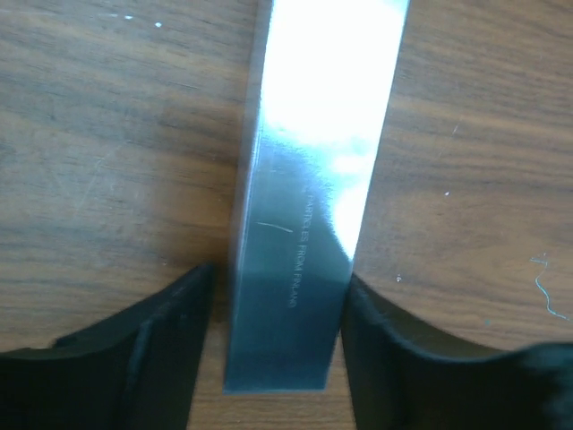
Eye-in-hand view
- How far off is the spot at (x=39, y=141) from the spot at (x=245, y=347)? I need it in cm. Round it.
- 10 centimetres
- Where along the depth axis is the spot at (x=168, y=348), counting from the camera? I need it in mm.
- 95 millimetres
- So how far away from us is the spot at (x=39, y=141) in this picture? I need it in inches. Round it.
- 5 inches
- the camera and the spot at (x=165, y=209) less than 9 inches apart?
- yes
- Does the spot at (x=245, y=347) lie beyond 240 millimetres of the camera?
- no
